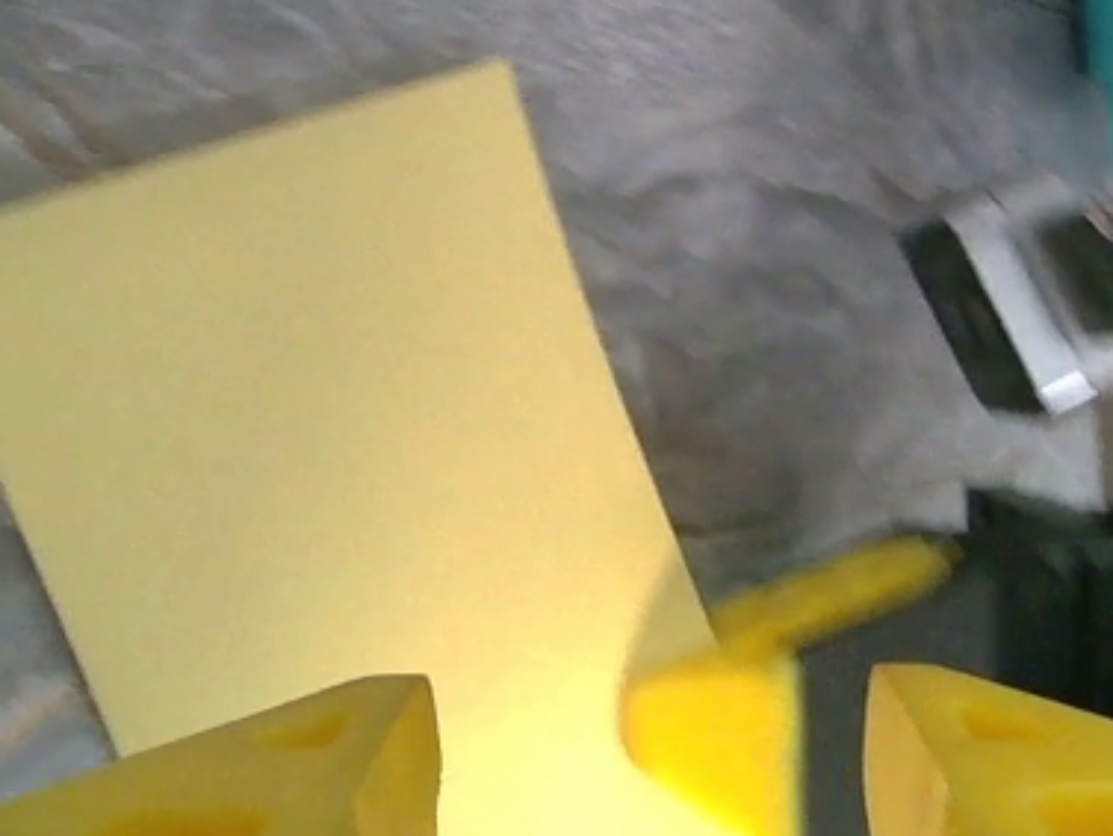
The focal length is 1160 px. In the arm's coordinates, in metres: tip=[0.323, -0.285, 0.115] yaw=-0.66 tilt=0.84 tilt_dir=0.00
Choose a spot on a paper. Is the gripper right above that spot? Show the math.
Paper: at (305, 388)
Going straight down, the gripper lands at: (194, 558)
Offset right in the image: about 0.015 m
Offset up in the image: about 0.024 m
Image right, in the arm's axes = (cos(yaw), sin(yaw)) = (cos(-0.66), sin(-0.66)) = (0.790, -0.613)
Image up, in the arm's axes = (-sin(yaw), cos(yaw)) = (0.613, 0.790)
Move = offset right * image right + offset up * image up = 0.015 * (0.790, -0.613) + 0.024 * (0.613, 0.790) = (0.027, 0.010) m
Target = tip + move = (0.323, -0.285) + (0.027, 0.010) = (0.350, -0.275) m
Distance to move = sqrt(0.027^2 + 0.010^2) = 0.029 m
Lined up (within 0.02 m)? 0.029 >= 0.02, so no
